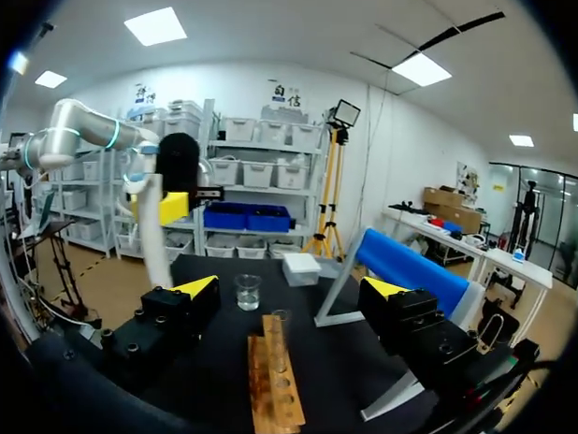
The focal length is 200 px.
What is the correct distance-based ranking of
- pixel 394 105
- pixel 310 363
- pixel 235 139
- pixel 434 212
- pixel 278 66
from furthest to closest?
pixel 434 212 → pixel 394 105 → pixel 278 66 → pixel 235 139 → pixel 310 363

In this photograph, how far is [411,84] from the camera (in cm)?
191.7

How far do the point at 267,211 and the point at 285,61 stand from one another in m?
1.999

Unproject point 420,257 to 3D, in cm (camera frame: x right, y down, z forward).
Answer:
(19.7, 6.3, 24.5)

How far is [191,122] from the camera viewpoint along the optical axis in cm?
169.7

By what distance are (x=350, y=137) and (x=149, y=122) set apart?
96.69 inches

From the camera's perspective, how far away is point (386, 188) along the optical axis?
2669 mm

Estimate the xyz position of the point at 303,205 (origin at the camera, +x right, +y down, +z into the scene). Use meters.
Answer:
(0.182, -0.148, 2.486)

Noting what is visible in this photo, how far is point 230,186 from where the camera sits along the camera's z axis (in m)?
1.779

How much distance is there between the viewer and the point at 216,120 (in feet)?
6.391

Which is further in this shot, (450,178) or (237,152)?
(450,178)

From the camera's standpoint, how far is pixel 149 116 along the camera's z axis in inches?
58.24

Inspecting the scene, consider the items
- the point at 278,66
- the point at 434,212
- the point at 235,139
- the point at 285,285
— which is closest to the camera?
the point at 285,285

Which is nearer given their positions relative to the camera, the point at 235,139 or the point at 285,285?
the point at 285,285

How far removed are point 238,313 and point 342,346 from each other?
0.275 meters

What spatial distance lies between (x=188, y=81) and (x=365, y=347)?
9.767 ft

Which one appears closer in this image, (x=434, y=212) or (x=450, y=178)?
(x=434, y=212)

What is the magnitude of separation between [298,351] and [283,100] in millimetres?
2517

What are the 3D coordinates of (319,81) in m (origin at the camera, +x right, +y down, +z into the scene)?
(0.404, -1.803, 2.171)

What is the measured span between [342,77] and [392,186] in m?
1.781

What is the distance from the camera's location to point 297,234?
2000 mm

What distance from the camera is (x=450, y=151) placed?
2.776 metres

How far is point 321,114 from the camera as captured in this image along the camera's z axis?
2280 millimetres
